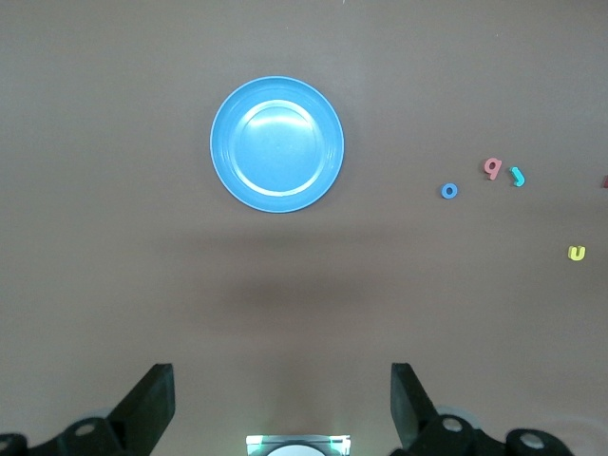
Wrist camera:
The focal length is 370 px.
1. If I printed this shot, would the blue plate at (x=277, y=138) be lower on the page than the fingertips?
No.
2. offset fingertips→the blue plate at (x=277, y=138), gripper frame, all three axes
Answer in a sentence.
Your fingertips get to the blue plate if you move the hand 3.5 centimetres to the left, 16.9 centimetres up and 41.0 centimetres forward.
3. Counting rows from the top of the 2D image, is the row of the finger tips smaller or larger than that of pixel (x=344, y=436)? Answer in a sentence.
The row number is smaller for the finger tips.
